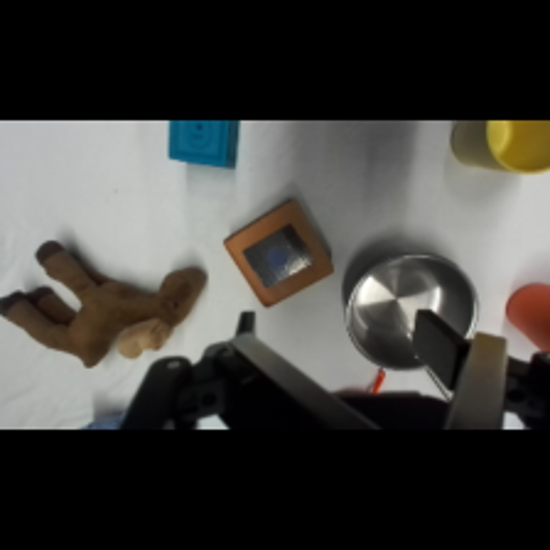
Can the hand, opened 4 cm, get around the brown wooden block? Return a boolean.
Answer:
false
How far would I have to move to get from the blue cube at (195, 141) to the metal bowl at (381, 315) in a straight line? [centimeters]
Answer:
27.7 cm
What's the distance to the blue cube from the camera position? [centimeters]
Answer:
27.9 cm
